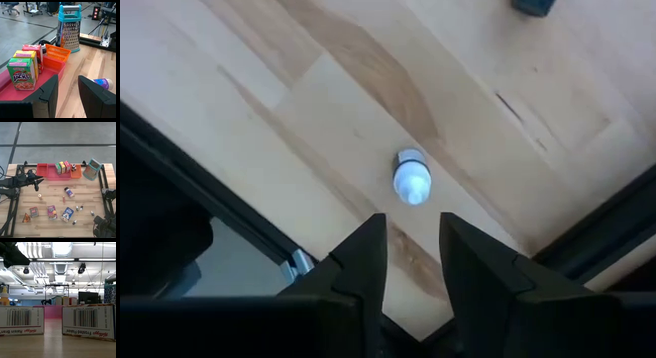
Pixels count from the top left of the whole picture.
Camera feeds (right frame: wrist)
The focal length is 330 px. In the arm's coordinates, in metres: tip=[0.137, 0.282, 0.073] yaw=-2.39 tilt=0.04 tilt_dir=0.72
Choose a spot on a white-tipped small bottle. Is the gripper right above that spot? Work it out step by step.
White-tipped small bottle: pixel (411, 178)
Where the gripper would land: (414, 177)
Gap right in the picture ≈ -0.001 m
Gap up in the picture ≈ 0.000 m
Picture right, in the arm's axes = (cos(yaw), sin(yaw)) = (cos(-2.39), sin(-2.39)) = (-0.731, -0.683)
Picture up, in the arm's axes = (-sin(yaw), cos(yaw)) = (0.683, -0.731)
Move = gap right * picture right + gap up * picture up = -0.001 * (-0.731, -0.683) + 0.000 * (0.683, -0.731) = (0.001, 0.001) m
Target = tip + move = (0.137, 0.282) + (0.001, 0.001) = (0.138, 0.283) m
Length of the move = sqrt(0.001^2 + 0.001^2) = 0.001 m
Lined up (within 0.02 m)? 0.001 < 0.02, so yes
